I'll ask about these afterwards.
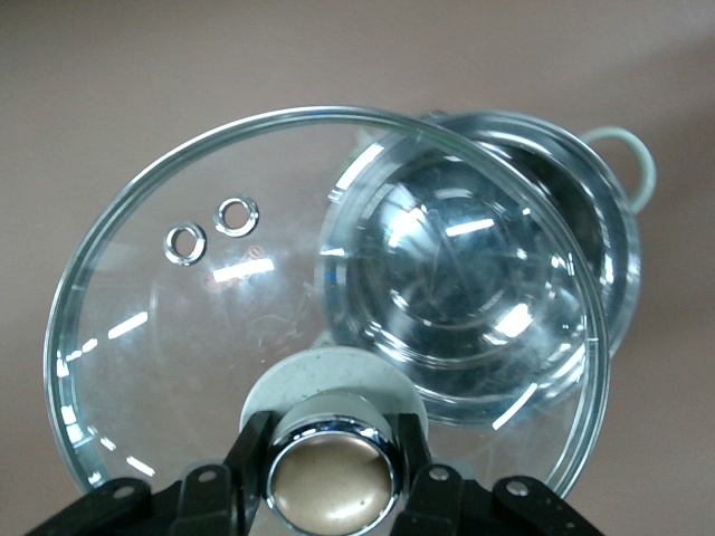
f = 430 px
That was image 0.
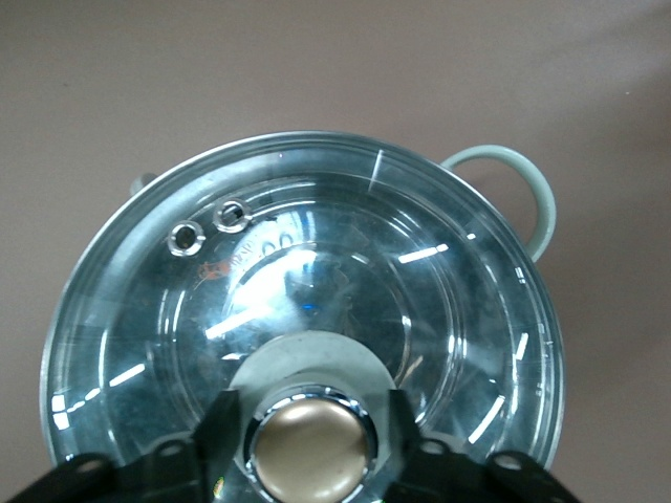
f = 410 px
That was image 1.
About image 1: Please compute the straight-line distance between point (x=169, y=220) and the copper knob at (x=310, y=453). About 11.8 centimetres.
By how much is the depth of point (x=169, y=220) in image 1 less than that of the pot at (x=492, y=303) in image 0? 3.4 centimetres.
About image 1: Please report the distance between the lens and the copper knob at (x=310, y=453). About 13.6 centimetres.
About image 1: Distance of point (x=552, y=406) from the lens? About 19.4 centimetres.
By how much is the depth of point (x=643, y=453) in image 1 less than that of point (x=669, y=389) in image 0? 12.4 centimetres.
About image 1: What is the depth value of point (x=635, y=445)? About 34.9 centimetres.
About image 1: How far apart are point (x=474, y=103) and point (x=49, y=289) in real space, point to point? About 36.4 centimetres.
